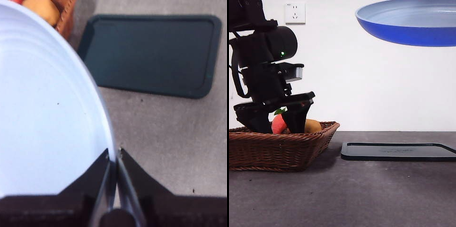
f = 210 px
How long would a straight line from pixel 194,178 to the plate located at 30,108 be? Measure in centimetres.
26.1 cm
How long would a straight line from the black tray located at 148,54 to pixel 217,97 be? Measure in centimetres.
14.7 cm
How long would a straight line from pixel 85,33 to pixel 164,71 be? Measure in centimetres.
19.9 cm
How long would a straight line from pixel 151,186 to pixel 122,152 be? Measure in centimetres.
3.8 cm
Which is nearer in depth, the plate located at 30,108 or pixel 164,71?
the plate located at 30,108
